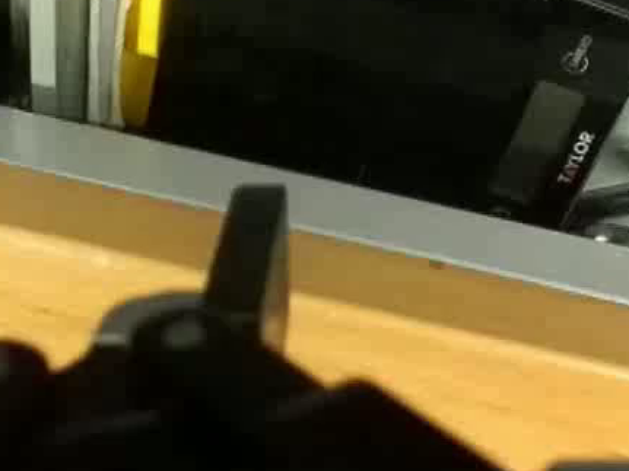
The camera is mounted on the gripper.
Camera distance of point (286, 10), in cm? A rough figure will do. It's roughly 45 centimeters from the lens.
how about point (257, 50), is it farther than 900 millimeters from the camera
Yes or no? no
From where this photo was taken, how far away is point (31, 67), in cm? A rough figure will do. Point (31, 67) sits about 46 centimeters away.
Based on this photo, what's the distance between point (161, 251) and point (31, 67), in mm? I'd say 125 millimeters.
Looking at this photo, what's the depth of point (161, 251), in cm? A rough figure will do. It's 38 centimeters away.
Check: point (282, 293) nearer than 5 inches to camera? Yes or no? no
